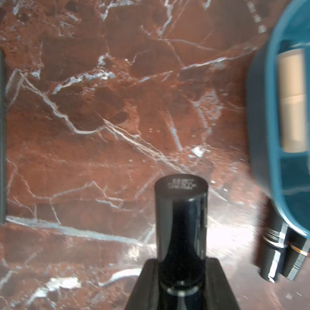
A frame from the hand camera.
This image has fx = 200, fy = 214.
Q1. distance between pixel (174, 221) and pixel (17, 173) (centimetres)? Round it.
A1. around 19 centimetres

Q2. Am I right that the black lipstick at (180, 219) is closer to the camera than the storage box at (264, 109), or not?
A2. yes

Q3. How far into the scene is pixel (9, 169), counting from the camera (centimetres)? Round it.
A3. around 20 centimetres

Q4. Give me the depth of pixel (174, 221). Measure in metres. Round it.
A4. around 0.07 metres

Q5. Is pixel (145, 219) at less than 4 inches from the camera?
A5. no

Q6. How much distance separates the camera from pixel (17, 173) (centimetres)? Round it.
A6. around 20 centimetres

